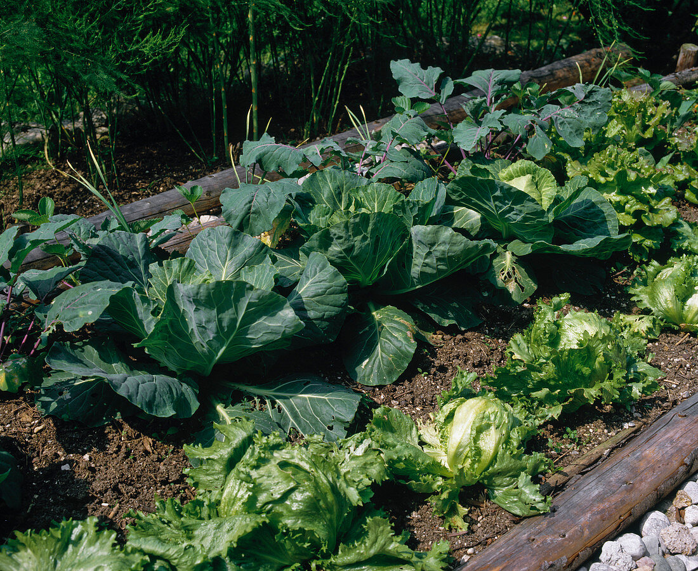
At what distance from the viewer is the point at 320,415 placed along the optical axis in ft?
7.21

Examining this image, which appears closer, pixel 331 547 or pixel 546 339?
pixel 331 547

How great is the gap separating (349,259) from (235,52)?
2.89 metres

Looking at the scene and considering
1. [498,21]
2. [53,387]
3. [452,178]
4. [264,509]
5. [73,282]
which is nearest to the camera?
[264,509]

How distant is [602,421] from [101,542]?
2.06 m

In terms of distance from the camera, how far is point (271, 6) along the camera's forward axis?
3.65 m

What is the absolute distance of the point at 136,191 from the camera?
13.2 feet

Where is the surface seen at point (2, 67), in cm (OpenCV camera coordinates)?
(-205, -129, 316)

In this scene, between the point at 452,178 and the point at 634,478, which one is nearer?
the point at 634,478

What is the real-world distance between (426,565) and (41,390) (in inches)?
61.4

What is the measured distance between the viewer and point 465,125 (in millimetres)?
3139

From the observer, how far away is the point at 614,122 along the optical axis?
3744mm

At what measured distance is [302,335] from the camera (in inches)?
93.7

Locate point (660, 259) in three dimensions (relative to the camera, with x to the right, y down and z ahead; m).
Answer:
(1.95, -0.16, 3.35)

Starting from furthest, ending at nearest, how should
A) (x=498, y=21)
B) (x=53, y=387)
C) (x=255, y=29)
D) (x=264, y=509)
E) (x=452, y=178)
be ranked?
(x=498, y=21) → (x=255, y=29) → (x=452, y=178) → (x=53, y=387) → (x=264, y=509)

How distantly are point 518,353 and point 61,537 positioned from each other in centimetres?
190

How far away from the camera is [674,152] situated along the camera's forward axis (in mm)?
3838

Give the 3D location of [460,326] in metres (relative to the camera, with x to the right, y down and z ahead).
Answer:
(0.57, 0.21, 2.75)

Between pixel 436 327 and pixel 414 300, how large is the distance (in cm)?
19

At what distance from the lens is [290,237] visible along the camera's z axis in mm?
3166

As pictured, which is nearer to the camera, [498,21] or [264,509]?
[264,509]

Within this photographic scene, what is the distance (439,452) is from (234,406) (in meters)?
0.85

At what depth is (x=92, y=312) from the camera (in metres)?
1.99
